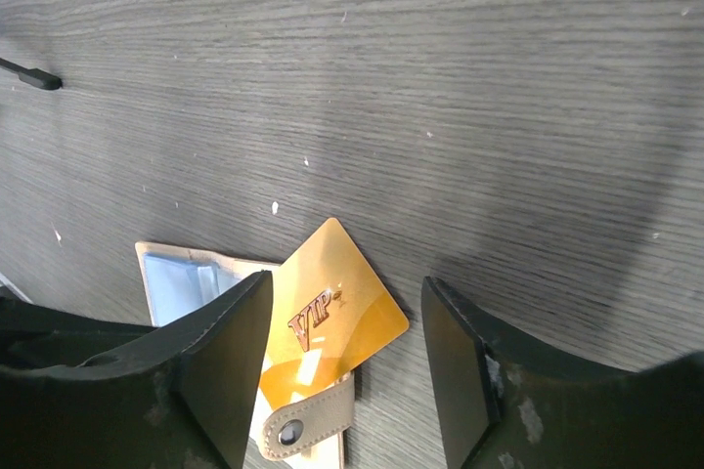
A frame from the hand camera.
<question>In this image, is the beige card holder located at (324, 412) less than 3 cm from the tips of the fingers?</question>
<answer>No</answer>
<question>For the gold card, what's the left/right correction for the gripper in centimetres?</question>
<answer>Left: 0.2 cm</answer>
